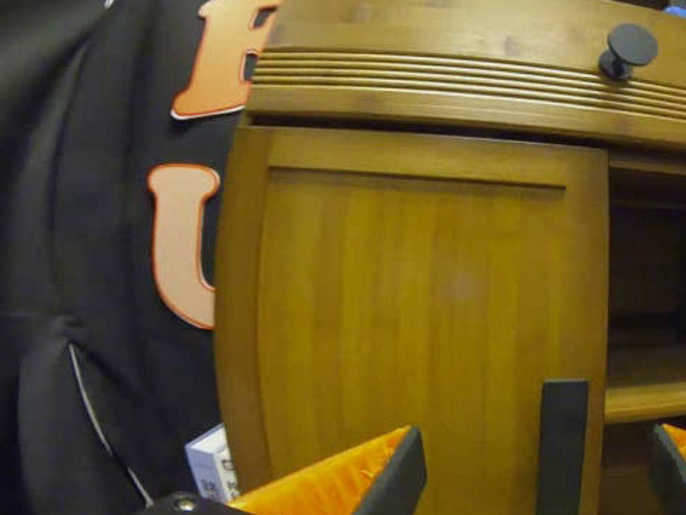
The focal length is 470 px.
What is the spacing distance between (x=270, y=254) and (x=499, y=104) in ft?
0.646

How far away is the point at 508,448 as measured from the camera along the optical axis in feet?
0.910

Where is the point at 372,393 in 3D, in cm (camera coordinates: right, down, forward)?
(1.4, 10.2, 29.7)

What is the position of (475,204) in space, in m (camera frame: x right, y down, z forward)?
(0.087, -0.040, 0.290)

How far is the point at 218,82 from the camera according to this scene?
0.740 metres

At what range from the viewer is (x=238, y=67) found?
73.3 cm

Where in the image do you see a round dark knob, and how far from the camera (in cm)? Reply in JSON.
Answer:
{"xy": [628, 47], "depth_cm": 23.5}

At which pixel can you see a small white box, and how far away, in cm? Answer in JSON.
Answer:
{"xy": [211, 464], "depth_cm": 44.9}

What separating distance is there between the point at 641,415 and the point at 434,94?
0.309 m

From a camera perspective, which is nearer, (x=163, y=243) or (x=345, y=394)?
(x=345, y=394)

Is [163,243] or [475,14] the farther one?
[163,243]

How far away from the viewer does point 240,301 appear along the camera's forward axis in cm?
31.3

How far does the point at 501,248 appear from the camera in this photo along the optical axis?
28.5 cm

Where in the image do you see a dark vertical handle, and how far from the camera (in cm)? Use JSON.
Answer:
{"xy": [562, 457], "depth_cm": 24.5}

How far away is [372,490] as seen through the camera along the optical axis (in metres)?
0.117

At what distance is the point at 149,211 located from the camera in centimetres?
77.0

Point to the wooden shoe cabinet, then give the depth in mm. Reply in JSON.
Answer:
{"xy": [544, 62], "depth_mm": 283}

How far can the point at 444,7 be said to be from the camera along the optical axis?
1.005 feet

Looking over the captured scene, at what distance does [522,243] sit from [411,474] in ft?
0.645

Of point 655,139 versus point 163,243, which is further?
point 163,243

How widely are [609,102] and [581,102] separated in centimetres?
2.3
